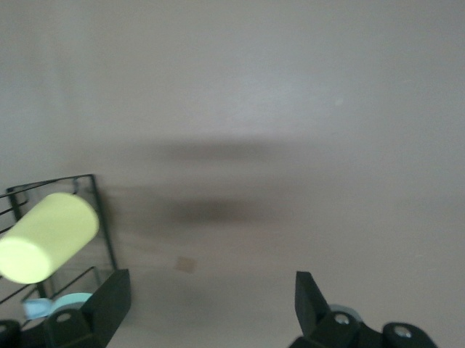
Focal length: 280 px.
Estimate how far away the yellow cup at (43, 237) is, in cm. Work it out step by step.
Physical span ≈ 6.3 cm
Edges: (24, 216), (65, 262)
Apparent span = sqrt((65 - 24)^2 + (262 - 216)^2) = 62 px
Distance = focal length * physical span / apparent span = 280 * 6.3 / 62 = 28.5 cm
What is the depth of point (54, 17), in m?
0.374
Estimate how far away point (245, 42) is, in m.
0.372
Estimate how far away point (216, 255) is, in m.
0.428
